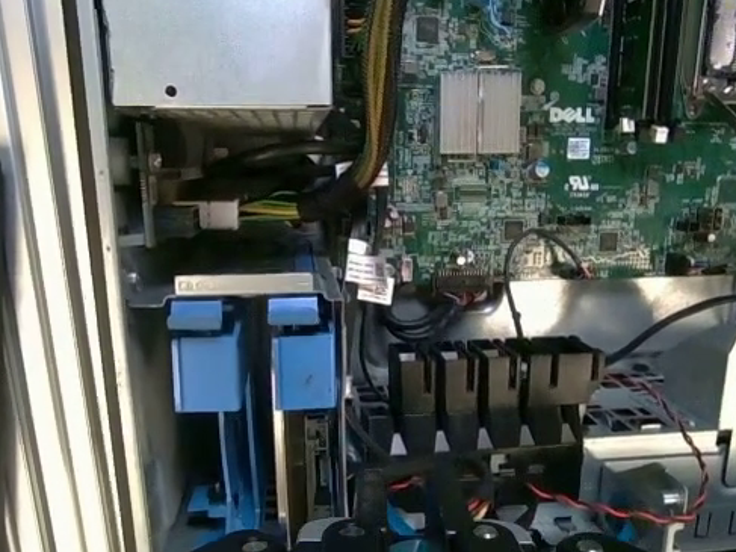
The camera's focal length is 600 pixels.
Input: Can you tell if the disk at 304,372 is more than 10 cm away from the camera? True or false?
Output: true
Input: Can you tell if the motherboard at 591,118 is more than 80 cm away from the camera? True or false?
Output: false
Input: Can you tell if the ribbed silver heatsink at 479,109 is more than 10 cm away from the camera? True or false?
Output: true
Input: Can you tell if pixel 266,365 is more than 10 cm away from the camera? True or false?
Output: true
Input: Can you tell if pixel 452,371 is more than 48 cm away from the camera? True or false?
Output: false
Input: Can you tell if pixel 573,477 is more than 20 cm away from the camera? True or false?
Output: true
